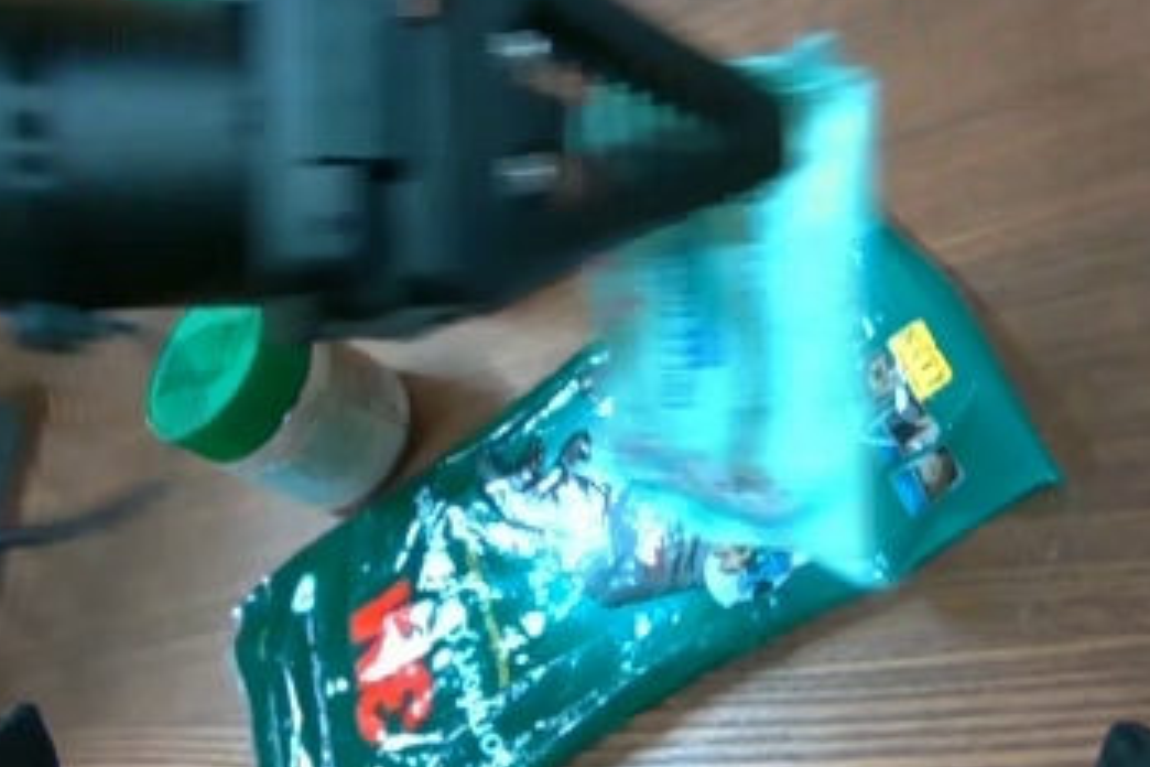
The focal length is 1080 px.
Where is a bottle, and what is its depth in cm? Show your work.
Position in the image: (292, 411)
Endpoints: (161, 361), (402, 452)
Size in pixels = √((402 - 161)² + (452 - 361)²) = 258 px
Actual size ≈ 9.7 cm
Distance = focal length × actual size / size in pixels = 1080 × 9.7 / 258 = 40.6 cm
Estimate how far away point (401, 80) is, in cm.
16.5
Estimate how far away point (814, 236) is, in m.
0.199
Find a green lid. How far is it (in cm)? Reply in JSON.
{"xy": [226, 385], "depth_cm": 37.6}
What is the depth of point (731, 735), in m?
0.305
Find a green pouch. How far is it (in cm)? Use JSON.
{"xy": [510, 603], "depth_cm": 35.1}
